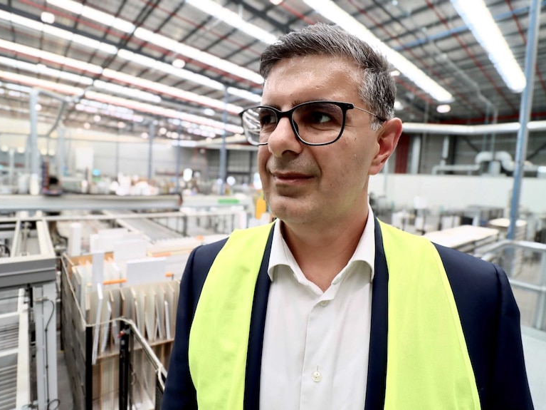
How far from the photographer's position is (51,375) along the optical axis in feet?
5.64

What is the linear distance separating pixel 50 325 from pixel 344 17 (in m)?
5.27

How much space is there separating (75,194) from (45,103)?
41.2 ft

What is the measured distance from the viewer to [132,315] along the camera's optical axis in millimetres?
2251

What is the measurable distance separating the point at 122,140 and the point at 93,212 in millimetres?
6238

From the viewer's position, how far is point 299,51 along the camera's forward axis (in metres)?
0.74

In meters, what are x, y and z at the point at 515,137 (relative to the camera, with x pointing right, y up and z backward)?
(9.49, 2.62, -11.84)

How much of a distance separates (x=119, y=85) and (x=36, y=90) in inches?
248

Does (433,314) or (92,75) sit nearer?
(433,314)

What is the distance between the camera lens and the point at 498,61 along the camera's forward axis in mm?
6047

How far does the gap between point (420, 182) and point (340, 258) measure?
34.4 feet

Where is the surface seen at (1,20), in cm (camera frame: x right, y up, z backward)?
(-523, 355, -554)

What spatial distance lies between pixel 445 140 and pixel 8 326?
15169 mm

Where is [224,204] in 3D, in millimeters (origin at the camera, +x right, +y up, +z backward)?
(-1004, 14, -6063)

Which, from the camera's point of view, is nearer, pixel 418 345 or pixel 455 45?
pixel 418 345

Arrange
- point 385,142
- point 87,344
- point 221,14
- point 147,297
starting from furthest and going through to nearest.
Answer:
point 221,14 → point 147,297 → point 87,344 → point 385,142

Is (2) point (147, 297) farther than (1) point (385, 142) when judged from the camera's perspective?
Yes

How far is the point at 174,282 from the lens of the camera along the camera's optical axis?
8.08 feet

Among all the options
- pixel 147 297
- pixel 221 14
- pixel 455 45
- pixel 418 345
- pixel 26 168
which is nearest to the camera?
pixel 418 345

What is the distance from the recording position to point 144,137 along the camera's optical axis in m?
19.2

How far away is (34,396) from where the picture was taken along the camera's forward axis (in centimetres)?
208

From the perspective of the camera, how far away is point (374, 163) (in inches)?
32.2

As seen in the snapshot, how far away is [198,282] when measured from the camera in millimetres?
931
